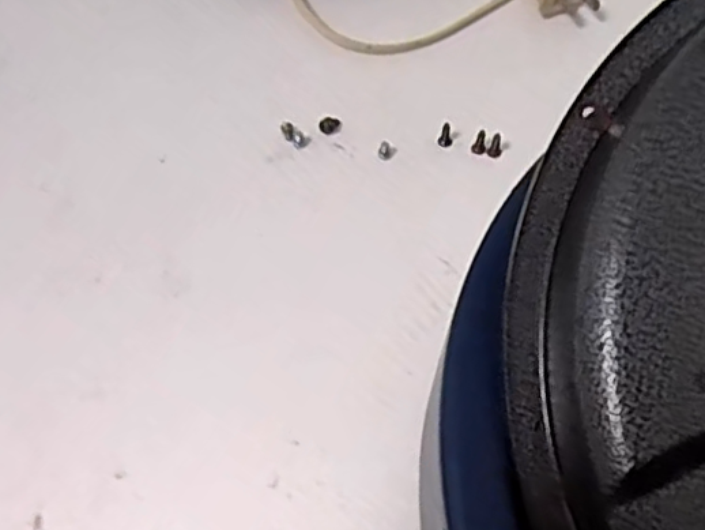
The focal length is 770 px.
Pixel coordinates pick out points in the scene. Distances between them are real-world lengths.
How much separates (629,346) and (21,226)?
0.266 metres

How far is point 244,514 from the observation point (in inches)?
10.82

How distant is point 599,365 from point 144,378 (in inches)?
7.27

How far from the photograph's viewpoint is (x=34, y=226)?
1.113 ft

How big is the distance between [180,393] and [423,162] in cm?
15.2

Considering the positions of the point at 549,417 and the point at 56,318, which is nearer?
the point at 549,417

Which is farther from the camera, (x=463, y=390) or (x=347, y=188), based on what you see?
(x=347, y=188)

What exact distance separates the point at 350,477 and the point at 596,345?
0.134m

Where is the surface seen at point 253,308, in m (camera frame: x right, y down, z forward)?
(-0.041, 0.018, 0.321)

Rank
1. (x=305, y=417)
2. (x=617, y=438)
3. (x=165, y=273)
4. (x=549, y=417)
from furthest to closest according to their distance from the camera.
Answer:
(x=165, y=273) > (x=305, y=417) > (x=549, y=417) > (x=617, y=438)

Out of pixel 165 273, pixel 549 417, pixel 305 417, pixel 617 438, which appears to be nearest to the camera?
pixel 617 438

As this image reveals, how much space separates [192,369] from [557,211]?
0.159 meters

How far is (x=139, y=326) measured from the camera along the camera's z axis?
1.029ft

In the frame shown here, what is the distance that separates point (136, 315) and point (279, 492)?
9.5 cm

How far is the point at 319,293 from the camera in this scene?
327mm

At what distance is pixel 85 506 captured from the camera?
0.907ft

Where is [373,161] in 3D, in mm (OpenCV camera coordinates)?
(9, -48, 358)

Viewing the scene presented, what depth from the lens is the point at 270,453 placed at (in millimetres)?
286

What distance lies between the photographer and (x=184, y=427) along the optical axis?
0.293 meters

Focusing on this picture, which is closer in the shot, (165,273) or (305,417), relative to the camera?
(305,417)

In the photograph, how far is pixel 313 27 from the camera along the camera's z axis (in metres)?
0.400

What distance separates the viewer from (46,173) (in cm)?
35.6

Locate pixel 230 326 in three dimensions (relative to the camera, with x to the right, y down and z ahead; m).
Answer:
(-0.050, 0.025, 0.315)
